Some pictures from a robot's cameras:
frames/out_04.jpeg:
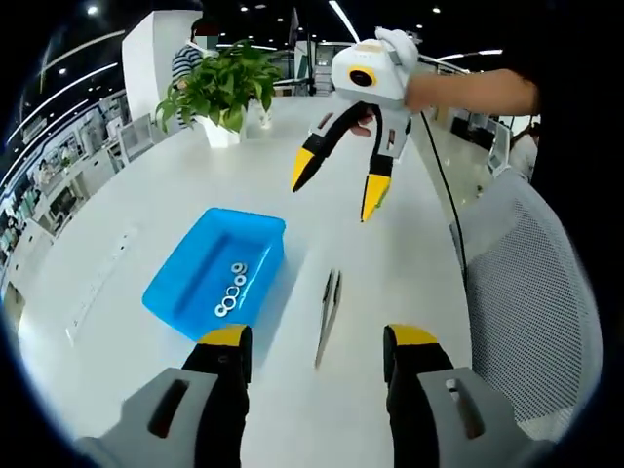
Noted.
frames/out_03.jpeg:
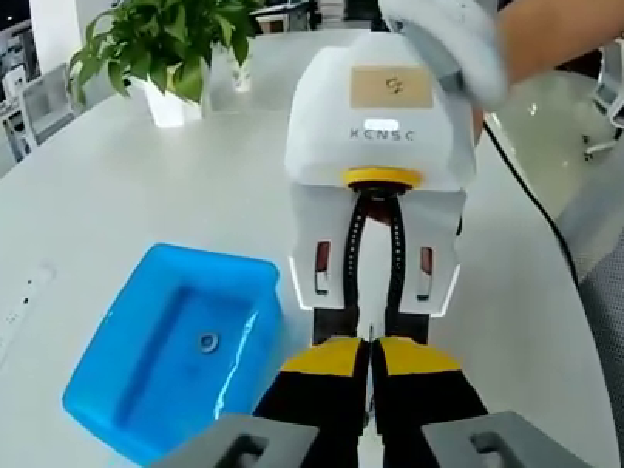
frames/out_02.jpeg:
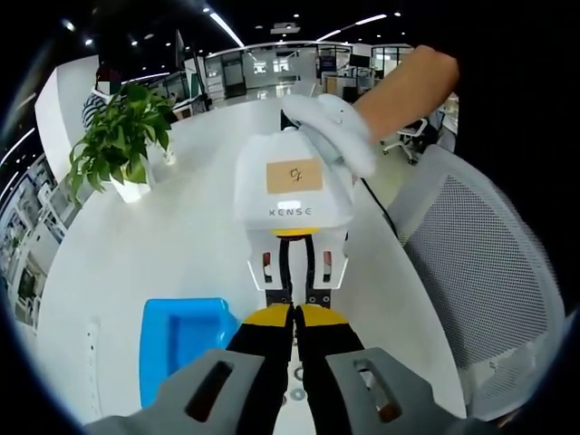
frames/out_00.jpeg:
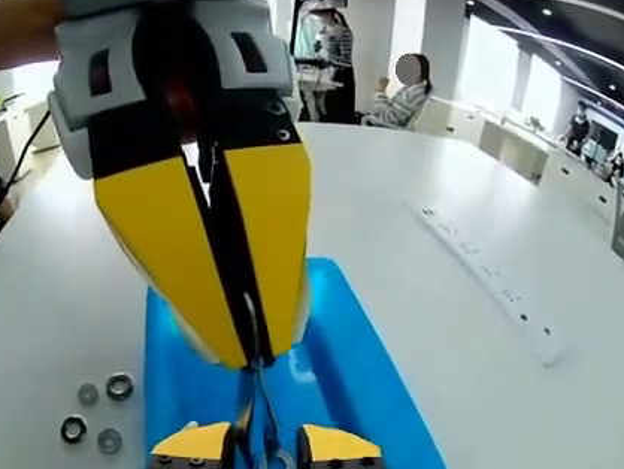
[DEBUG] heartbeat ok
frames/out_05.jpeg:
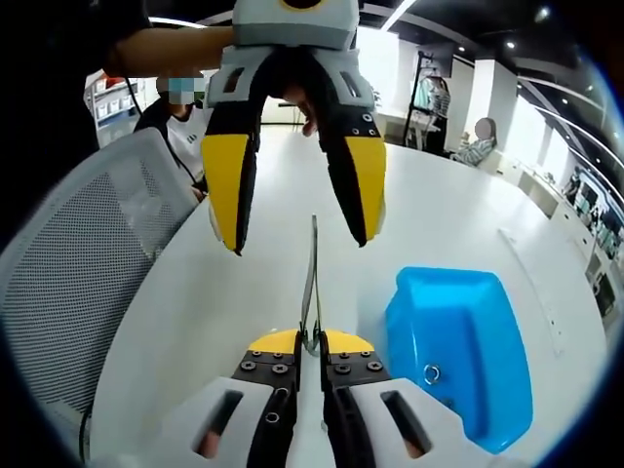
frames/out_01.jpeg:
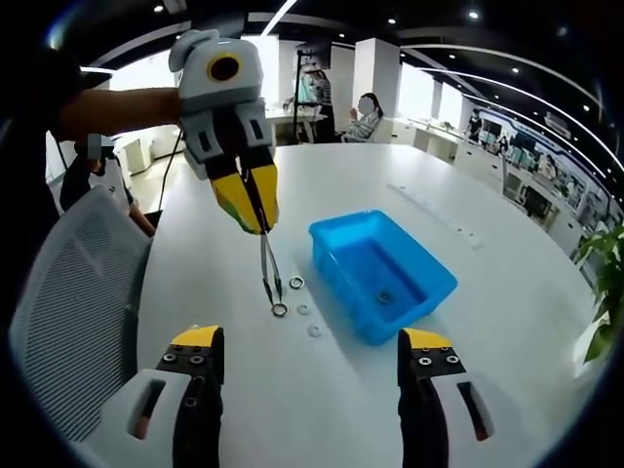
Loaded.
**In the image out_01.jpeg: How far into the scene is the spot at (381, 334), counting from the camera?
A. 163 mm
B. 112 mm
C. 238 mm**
A

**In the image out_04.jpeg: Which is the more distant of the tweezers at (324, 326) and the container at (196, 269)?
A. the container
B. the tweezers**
A

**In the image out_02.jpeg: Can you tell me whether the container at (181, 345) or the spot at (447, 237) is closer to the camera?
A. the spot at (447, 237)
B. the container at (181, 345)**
B

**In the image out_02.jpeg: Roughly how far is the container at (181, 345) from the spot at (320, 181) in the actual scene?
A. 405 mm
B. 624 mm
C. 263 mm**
C

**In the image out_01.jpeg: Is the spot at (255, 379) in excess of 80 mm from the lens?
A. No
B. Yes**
B

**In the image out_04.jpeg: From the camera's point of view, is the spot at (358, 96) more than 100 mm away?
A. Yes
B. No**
A

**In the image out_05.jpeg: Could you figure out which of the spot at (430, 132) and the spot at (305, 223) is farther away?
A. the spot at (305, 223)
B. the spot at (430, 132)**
B

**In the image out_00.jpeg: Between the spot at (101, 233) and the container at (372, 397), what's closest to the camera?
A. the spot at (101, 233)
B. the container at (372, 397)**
B

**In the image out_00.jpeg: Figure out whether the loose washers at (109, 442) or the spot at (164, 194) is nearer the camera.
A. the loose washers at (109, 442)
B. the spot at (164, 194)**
B

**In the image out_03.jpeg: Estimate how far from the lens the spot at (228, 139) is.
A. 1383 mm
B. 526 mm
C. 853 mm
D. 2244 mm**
B

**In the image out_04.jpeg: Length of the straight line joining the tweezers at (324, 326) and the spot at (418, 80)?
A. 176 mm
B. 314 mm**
B

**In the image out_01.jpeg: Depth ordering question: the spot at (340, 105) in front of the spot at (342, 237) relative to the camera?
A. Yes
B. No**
B

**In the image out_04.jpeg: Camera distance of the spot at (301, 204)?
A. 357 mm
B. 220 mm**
A

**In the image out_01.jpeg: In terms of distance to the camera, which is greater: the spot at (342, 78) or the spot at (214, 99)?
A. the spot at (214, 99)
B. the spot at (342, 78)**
B

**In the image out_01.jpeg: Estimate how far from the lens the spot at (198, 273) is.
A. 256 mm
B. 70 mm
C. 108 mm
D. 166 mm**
A

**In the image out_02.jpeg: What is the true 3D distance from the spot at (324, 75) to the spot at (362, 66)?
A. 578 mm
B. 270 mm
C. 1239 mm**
C

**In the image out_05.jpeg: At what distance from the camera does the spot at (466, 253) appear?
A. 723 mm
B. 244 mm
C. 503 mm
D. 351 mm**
B

